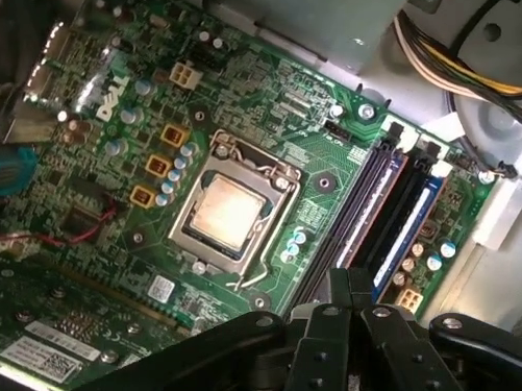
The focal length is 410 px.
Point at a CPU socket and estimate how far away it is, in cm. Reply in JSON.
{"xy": [238, 204], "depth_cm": 21.7}
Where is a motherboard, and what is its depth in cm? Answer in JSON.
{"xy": [210, 174], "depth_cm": 21.7}
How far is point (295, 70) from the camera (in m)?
0.217
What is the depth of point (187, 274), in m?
0.226
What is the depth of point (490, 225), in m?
0.226
